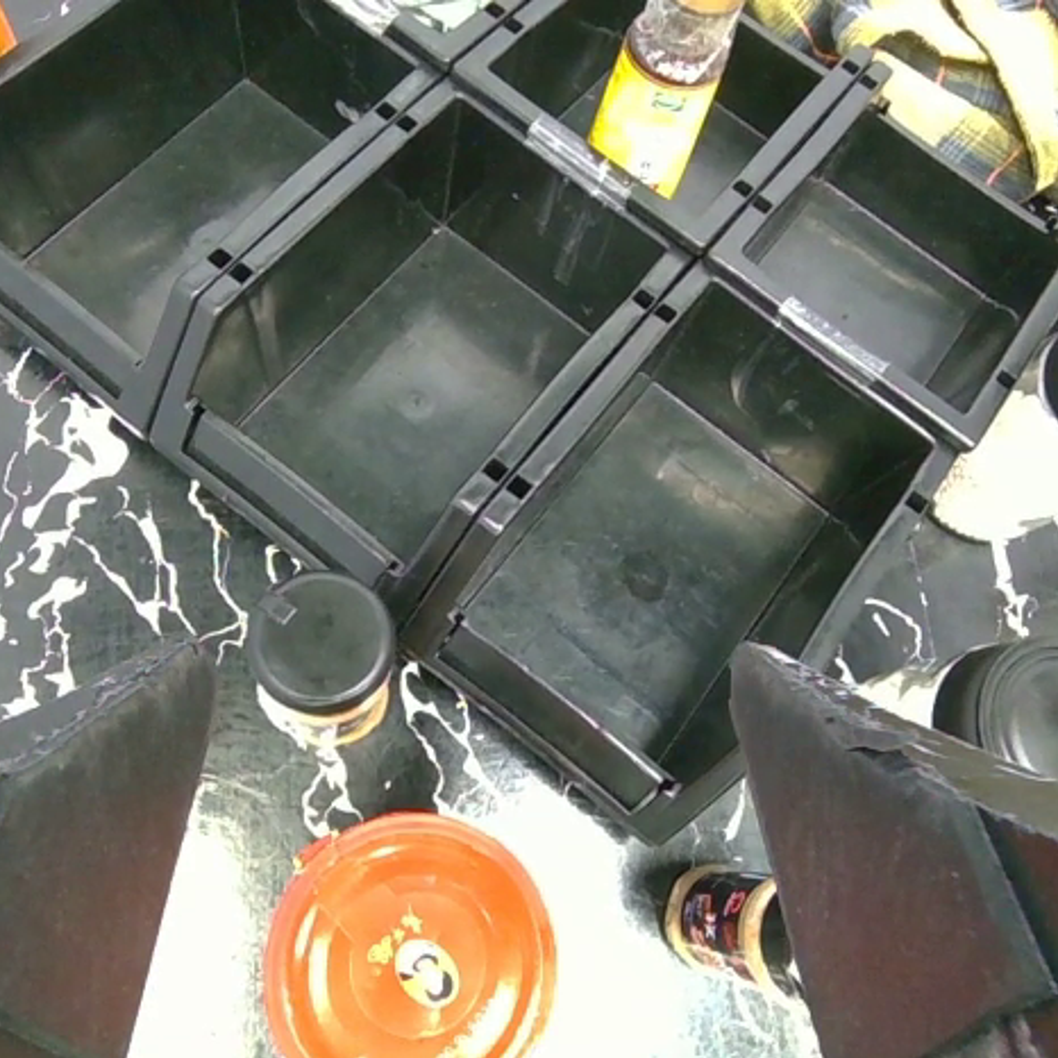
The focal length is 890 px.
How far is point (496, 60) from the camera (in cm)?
33.9
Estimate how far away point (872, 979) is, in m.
0.098
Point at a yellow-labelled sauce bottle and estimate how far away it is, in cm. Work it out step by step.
Location: (659, 91)
Endpoints: (615, 63), (712, 102)
Size in pixels = sqrt((712 - 615)^2 + (102 - 63)^2) = 105 px
True size: about 3.8 cm
Distance = focal length * true size / size in pixels = 890 * 3.8 / 105 = 32.2 cm
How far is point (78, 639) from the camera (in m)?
0.337
